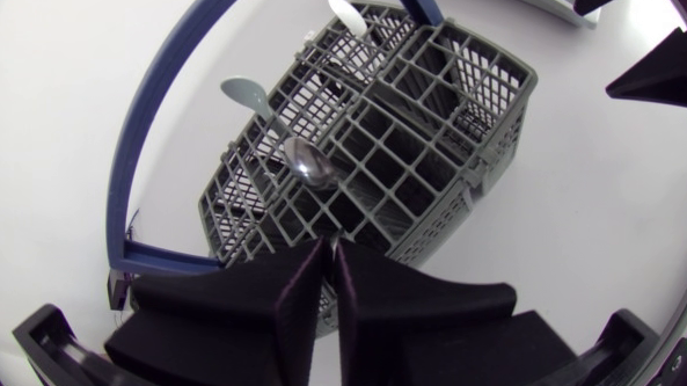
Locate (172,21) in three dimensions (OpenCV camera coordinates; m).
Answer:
(-0.380, -0.372, 0.395)

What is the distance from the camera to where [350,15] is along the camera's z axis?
0.139 metres

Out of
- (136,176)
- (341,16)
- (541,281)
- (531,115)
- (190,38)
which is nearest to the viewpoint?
(190,38)

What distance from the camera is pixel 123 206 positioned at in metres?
0.098

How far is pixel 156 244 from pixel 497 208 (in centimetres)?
67.4

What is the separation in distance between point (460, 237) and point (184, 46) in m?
0.225

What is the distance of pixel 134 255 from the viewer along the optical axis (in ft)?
0.382

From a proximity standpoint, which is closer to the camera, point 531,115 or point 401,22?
point 401,22

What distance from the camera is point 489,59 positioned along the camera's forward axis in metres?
0.106

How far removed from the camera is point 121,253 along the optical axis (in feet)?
0.353

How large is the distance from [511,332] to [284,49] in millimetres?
463

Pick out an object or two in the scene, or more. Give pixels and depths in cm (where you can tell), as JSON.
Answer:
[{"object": "grey cutlery basket", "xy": [441, 123]}, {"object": "blue handle", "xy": [130, 151], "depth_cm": 8.3}, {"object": "metal spoon", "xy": [309, 168], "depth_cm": 12.2}]

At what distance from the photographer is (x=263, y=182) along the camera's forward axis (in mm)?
173

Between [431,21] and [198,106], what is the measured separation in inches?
22.67

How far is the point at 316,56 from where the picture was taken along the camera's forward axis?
17.3 cm

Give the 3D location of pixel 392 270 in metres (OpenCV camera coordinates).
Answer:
(0.013, 0.021, 0.068)

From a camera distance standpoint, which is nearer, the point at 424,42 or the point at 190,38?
the point at 190,38

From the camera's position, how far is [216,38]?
1.618ft
